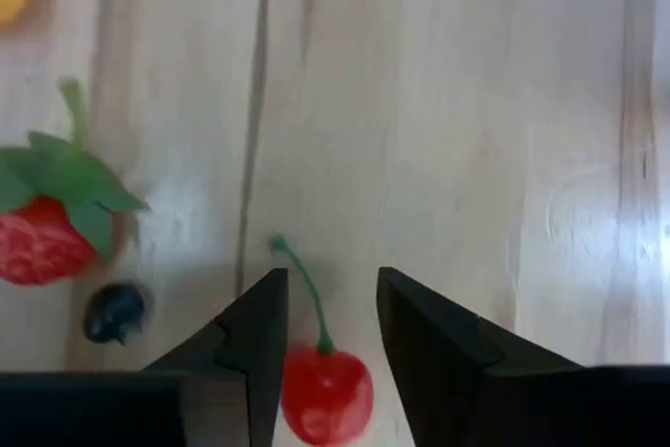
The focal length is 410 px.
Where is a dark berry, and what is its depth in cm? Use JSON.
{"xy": [114, 314], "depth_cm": 9.7}
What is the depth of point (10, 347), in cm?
10.2
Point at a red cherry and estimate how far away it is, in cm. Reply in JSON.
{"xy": [326, 396], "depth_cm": 9.5}
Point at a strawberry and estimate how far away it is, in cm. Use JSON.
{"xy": [13, 236], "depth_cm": 7.8}
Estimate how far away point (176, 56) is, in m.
0.11
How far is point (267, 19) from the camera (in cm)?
11.3
